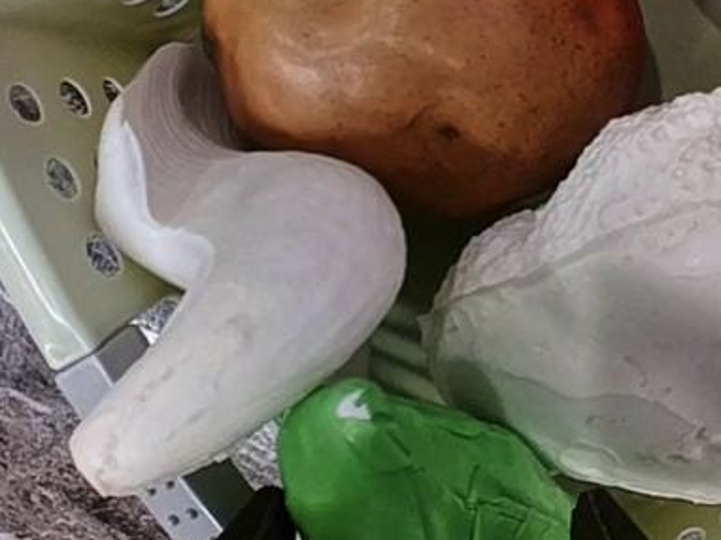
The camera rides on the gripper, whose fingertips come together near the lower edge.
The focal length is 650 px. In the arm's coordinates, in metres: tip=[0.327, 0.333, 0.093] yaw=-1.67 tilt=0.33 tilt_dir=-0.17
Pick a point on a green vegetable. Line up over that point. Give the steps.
Green vegetable: pixel (431, 516)
Going straight down, the gripper lands at: (433, 520)
Gap right in the image: about 0.000 m
Gap up in the image: about 0.007 m
Image right, in the arm's axes = (cos(yaw), sin(yaw)) = (cos(-1.67), sin(-1.67)) = (-0.099, -0.995)
Image up, in the arm's axes = (-sin(yaw), cos(yaw)) = (0.995, -0.099)
Move = gap right * image right + gap up * image up = 0.000 * (-0.099, -0.995) + 0.007 * (0.995, -0.099) = (0.007, -0.001) m
Target = tip + move = (0.327, 0.333) + (0.007, -0.001) = (0.334, 0.332) m
Distance to move = sqrt(0.007^2 + (-0.001)^2) = 0.007 m
Already lined up (within 0.02 m)? 0.007 < 0.02, so yes
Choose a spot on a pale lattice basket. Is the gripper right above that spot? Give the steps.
Pale lattice basket: pixel (48, 12)
Going straight down, the gripper lands at: (433, 520)
Gap right in the image: about -0.068 m
Gap up in the image: about 0.083 m
Image right, in the arm's axes = (cos(yaw), sin(yaw)) = (cos(-1.67), sin(-1.67)) = (-0.099, -0.995)
Image up, in the arm's axes = (-sin(yaw), cos(yaw)) = (0.995, -0.099)
Move = gap right * image right + gap up * image up = -0.068 * (-0.099, -0.995) + 0.083 * (0.995, -0.099) = (0.089, 0.059) m
Target = tip + move = (0.327, 0.333) + (0.089, 0.059) = (0.416, 0.392) m
Distance to move = sqrt(0.089^2 + 0.059^2) = 0.107 m
Lined up (within 0.02 m)? 0.107 >= 0.02, so no
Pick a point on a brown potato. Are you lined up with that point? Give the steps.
Brown potato: pixel (442, 40)
Going straight down, the gripper lands at: (433, 520)
Gap right in the image: about 0.003 m
Gap up in the image: about 0.075 m
Image right, in the arm's axes = (cos(yaw), sin(yaw)) = (cos(-1.67), sin(-1.67)) = (-0.099, -0.995)
Image up, in the arm's axes = (-sin(yaw), cos(yaw)) = (0.995, -0.099)
Move = gap right * image right + gap up * image up = 0.003 * (-0.099, -0.995) + 0.075 * (0.995, -0.099) = (0.074, -0.010) m
Target = tip + move = (0.327, 0.333) + (0.074, -0.010) = (0.401, 0.323) m
Distance to move = sqrt(0.074^2 + (-0.010)^2) = 0.075 m
Lined up (within 0.02 m)? 0.075 >= 0.02, so no
